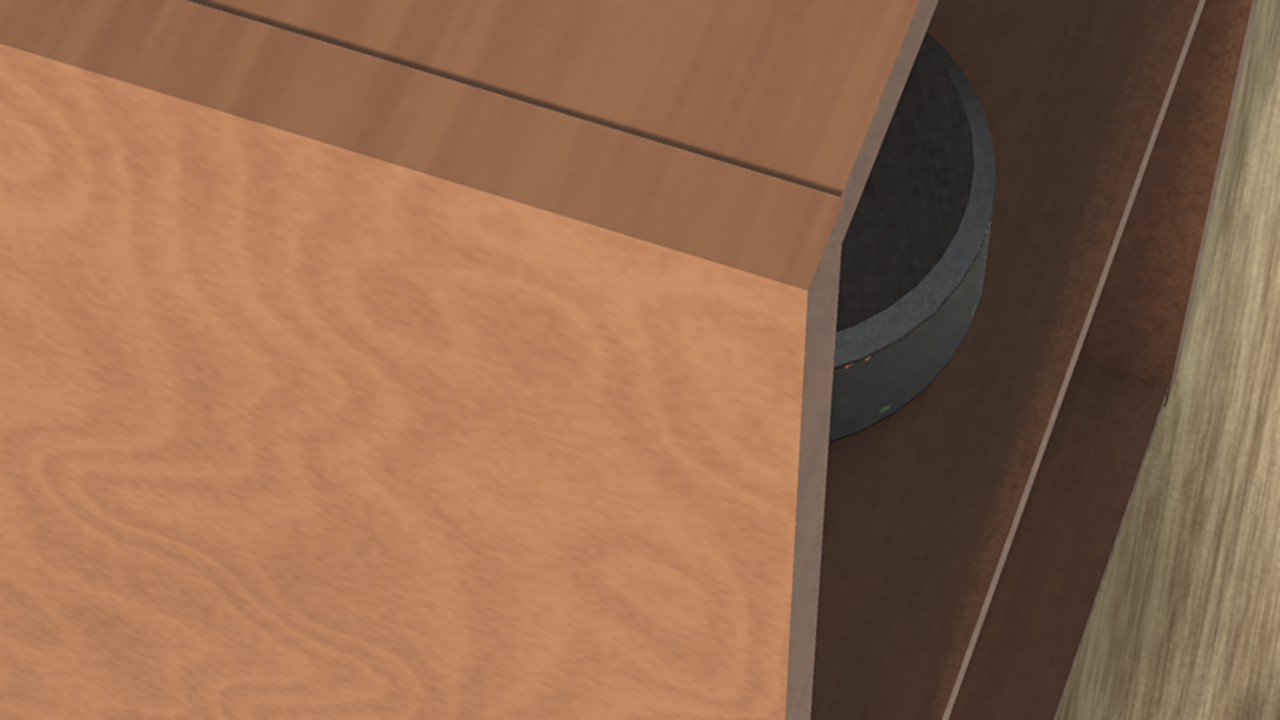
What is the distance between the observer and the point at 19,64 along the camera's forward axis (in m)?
0.400

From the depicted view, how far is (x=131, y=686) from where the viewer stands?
531 millimetres

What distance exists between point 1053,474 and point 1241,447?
5.4 cm

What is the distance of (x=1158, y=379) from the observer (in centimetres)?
105.2

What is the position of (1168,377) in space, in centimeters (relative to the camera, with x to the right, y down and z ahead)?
(13.8, 0.5, 104.9)

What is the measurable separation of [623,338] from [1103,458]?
2.135 feet

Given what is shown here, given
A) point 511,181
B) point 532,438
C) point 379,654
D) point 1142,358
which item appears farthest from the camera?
point 1142,358

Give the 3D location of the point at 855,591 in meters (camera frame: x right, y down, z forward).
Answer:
(0.037, 0.040, 0.696)

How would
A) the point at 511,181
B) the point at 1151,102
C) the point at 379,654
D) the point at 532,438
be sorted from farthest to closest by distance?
1. the point at 1151,102
2. the point at 379,654
3. the point at 532,438
4. the point at 511,181

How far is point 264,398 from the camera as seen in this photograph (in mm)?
444

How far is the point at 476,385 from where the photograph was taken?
42.3 centimetres

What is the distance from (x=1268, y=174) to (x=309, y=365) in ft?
2.290

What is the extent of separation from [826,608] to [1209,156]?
0.298 meters

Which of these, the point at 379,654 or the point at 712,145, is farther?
the point at 379,654

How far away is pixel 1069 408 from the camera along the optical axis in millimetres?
1050

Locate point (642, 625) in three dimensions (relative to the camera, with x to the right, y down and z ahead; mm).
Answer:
(0, 30, 459)

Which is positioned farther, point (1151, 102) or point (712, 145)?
point (1151, 102)

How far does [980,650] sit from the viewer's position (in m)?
1.015

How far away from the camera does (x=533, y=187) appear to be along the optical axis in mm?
389

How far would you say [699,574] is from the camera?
0.442m

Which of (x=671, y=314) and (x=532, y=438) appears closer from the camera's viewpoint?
(x=671, y=314)

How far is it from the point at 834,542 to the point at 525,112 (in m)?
0.315

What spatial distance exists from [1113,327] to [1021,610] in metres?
0.078
